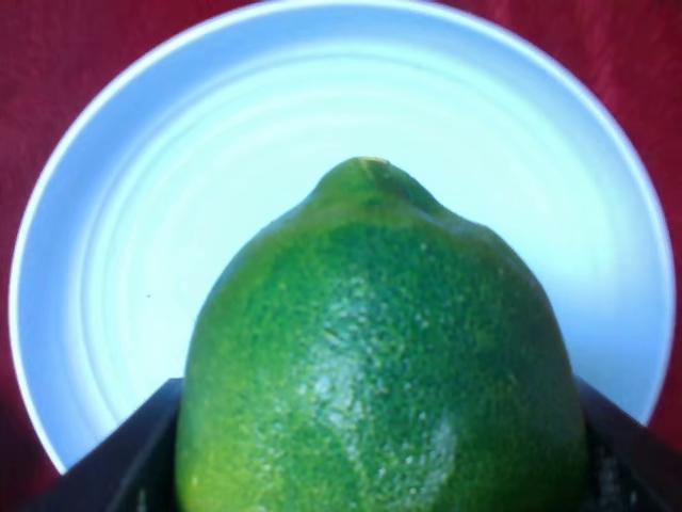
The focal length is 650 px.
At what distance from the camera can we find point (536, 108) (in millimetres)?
227

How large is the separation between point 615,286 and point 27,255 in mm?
204

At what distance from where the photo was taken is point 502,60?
0.216m

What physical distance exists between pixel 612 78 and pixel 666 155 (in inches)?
1.42

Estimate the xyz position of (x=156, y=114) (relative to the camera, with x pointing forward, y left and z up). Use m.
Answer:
(0.215, 0.062, 0.047)

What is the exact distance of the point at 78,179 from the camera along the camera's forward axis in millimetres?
211

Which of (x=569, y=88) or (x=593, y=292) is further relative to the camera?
(x=593, y=292)

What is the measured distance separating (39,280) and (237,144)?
80mm

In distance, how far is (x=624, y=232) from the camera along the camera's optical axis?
0.232 meters

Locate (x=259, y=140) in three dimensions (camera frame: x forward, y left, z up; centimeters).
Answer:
(23.2, 3.0, 4.2)

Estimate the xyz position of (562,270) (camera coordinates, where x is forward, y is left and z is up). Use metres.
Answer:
(0.251, -0.084, -0.005)

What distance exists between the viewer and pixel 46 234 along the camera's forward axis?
0.212m

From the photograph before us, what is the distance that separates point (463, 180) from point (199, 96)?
0.099m

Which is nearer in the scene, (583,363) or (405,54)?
(405,54)

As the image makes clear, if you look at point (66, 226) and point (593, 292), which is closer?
point (66, 226)

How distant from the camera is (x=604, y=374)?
0.243 metres

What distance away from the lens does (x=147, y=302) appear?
0.792ft

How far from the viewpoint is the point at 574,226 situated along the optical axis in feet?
0.801

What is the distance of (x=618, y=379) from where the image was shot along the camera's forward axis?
0.785ft

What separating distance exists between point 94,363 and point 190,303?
39mm
